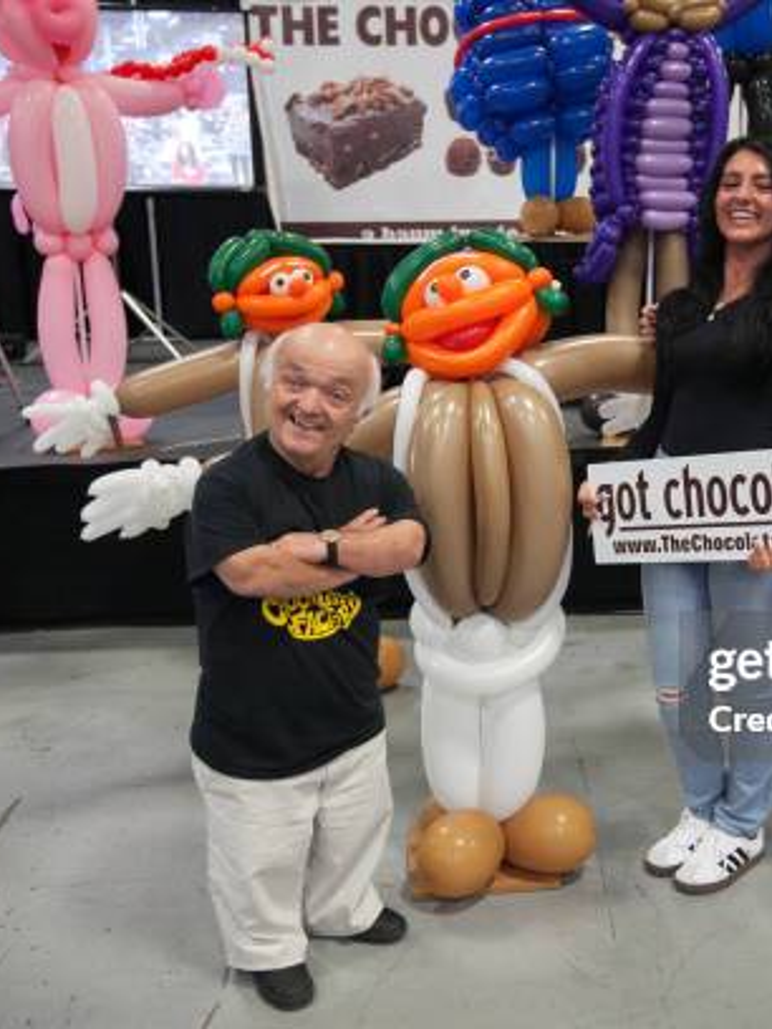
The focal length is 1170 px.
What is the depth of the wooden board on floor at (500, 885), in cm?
216.2
